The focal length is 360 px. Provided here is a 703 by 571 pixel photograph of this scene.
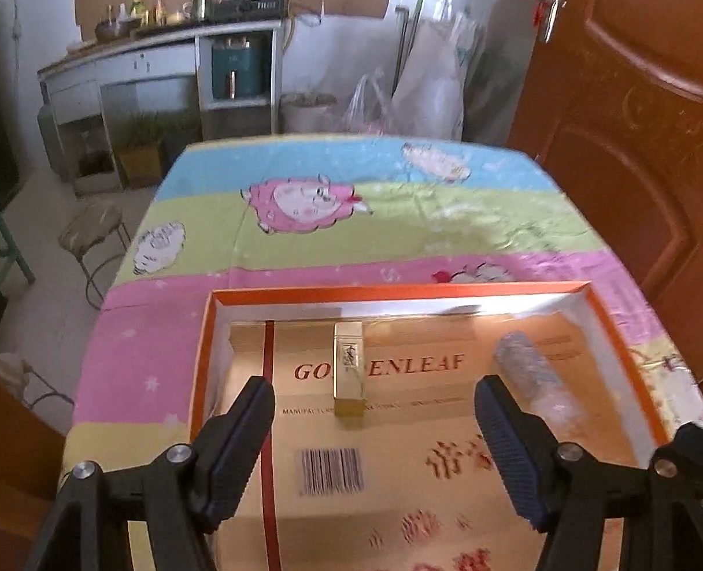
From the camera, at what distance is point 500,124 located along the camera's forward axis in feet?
4.16

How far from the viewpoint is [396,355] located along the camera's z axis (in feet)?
0.77

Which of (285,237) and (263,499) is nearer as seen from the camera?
(263,499)

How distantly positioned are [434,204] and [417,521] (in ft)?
1.01

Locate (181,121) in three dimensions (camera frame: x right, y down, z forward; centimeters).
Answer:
(-86.1, -81.6, 149.5)

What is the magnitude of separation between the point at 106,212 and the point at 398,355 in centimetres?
114.2

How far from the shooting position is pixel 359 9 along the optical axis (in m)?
1.44

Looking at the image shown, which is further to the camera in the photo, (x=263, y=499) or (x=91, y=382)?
(x=91, y=382)

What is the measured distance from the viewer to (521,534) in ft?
0.49

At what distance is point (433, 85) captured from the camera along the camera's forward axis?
1154 millimetres

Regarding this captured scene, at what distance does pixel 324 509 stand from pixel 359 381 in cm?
7.6

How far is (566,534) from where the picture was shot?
0.05m

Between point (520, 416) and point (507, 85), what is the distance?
1525mm

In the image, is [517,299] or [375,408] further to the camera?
[517,299]

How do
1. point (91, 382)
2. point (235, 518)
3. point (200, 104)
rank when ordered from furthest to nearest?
point (200, 104) → point (91, 382) → point (235, 518)

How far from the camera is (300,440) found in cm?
18.5

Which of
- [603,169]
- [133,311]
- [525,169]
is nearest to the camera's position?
[133,311]

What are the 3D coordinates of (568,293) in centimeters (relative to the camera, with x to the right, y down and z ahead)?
(18.3, 0.7, 26.0)

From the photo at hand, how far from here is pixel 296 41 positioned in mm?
1477

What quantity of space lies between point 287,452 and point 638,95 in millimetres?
787

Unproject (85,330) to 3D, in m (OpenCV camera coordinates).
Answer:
(-0.925, 0.152, 0.967)

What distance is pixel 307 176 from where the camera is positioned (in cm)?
39.6

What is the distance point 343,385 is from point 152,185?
5.784 ft
